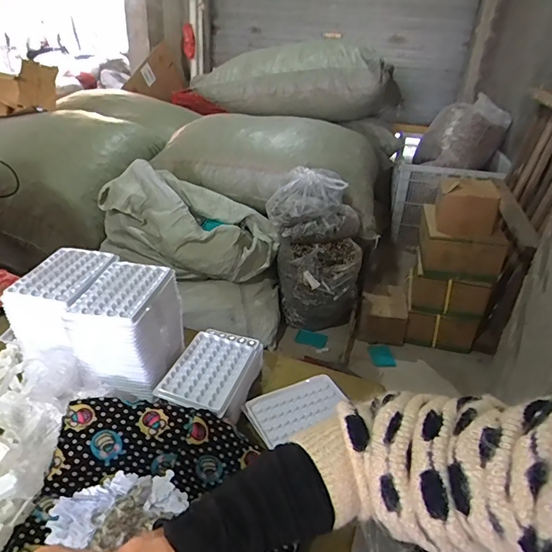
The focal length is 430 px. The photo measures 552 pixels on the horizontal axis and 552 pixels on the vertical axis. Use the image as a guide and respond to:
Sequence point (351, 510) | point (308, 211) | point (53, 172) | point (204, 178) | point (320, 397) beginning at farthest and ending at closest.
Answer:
point (204, 178) > point (53, 172) > point (308, 211) > point (320, 397) > point (351, 510)

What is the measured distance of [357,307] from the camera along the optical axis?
6.405 feet

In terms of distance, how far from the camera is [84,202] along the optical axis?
195.8 centimetres

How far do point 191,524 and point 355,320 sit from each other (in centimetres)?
170.9

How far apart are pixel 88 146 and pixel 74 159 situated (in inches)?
4.70

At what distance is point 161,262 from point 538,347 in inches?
54.51

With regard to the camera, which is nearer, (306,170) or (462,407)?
(462,407)

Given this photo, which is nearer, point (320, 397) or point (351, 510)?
point (351, 510)

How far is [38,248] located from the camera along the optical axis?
1.974m

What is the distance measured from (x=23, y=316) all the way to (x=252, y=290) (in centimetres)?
131.2

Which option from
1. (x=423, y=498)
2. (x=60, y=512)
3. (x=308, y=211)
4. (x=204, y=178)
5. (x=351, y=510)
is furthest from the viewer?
(x=204, y=178)

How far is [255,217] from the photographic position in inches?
78.92

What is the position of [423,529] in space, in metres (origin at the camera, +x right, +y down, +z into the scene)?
(0.105, 0.180, 0.305)

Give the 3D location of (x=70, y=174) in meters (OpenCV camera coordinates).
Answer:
(-0.940, -0.463, 1.963)

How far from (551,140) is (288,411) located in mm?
2181

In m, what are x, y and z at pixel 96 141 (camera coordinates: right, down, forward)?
(-0.887, -0.667, 2.125)

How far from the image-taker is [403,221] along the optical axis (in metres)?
2.790

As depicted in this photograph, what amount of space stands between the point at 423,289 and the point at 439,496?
5.216 feet

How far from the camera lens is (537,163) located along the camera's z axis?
2223mm

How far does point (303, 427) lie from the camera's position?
54.6cm

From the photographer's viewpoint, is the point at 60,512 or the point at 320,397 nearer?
the point at 60,512

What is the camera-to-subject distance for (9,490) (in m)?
0.436

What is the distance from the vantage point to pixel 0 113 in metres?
2.281
